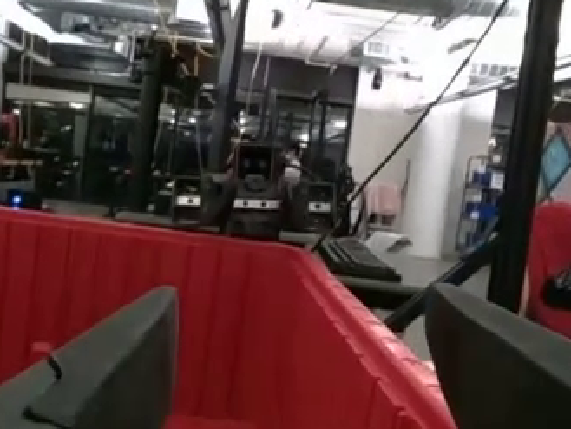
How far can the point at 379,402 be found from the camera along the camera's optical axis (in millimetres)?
248

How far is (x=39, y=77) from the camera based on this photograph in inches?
256.36

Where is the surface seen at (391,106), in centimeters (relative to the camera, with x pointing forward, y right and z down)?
(643.7, 118.6, -121.8)

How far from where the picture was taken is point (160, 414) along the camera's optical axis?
9.7cm

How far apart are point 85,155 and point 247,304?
6269 millimetres

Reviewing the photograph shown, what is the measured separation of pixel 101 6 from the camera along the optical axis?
20.245 feet

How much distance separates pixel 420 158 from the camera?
6.373 m

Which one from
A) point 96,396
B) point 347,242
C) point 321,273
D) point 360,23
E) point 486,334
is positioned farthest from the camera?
point 360,23

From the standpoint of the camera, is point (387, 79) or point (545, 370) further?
point (387, 79)

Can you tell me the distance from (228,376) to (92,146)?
247.34 inches

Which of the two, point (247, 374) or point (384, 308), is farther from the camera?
point (384, 308)

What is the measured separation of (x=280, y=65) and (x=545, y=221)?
4.662 m

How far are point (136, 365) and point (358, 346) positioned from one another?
233 mm

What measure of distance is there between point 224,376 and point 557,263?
1.922 m

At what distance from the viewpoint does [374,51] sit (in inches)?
251.56

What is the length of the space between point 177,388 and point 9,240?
24.5cm

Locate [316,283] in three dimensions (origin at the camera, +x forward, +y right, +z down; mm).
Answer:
(430, 23, 53)

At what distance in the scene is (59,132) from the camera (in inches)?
252.29

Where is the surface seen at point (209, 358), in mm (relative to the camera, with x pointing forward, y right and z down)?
(620, -85, 159)

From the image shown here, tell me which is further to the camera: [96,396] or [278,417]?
[278,417]

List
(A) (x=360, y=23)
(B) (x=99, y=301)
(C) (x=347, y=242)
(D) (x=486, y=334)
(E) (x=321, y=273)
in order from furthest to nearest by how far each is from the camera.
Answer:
(A) (x=360, y=23)
(C) (x=347, y=242)
(B) (x=99, y=301)
(E) (x=321, y=273)
(D) (x=486, y=334)

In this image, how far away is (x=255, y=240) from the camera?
64.4 centimetres

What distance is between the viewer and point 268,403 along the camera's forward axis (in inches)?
22.51
